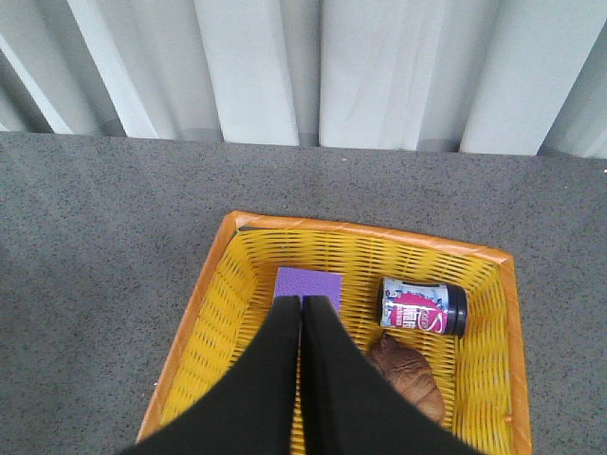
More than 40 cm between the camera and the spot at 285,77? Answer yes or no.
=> yes
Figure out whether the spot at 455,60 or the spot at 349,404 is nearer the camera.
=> the spot at 349,404
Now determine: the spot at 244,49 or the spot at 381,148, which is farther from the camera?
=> the spot at 381,148
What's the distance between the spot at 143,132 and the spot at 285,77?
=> 22.0 cm
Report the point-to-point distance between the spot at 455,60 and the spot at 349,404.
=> 52.2 cm
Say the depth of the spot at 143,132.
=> 62.3 cm
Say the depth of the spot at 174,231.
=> 54.6 cm
